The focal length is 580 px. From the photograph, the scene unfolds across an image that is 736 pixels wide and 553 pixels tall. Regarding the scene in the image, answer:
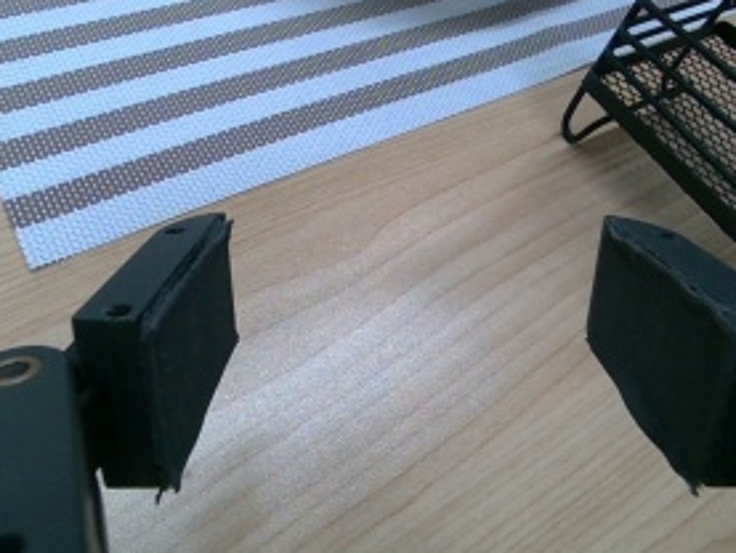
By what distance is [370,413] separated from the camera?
0.153 m

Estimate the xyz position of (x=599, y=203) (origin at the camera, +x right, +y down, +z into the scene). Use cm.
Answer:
(8.3, -2.6, 20.4)

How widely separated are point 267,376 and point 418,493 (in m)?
0.049

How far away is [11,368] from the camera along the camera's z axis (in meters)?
0.072

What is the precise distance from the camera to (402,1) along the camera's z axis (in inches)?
9.69

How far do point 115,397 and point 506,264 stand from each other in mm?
136

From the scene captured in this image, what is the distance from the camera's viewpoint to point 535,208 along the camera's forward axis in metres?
0.199

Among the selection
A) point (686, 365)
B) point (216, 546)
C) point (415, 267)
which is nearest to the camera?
point (686, 365)

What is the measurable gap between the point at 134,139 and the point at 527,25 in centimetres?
17.4

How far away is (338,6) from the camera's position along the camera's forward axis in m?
0.237

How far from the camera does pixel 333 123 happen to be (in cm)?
20.3

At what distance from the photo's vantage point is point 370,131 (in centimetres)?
20.4

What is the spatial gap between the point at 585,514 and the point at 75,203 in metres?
0.167

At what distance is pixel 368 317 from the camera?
167 millimetres

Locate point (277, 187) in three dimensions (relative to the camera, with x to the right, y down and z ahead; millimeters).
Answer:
(-29, -29, 185)

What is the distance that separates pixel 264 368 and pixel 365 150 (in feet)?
0.280

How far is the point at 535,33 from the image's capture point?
0.250m

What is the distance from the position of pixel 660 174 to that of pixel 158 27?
0.199m

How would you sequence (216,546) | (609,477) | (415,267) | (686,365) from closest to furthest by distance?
(686,365), (216,546), (609,477), (415,267)

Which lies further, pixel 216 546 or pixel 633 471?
pixel 633 471

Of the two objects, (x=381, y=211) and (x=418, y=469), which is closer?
(x=418, y=469)

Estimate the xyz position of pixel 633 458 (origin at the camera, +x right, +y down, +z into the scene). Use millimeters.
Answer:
(74, 50, 159)

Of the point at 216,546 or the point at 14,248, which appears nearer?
the point at 216,546
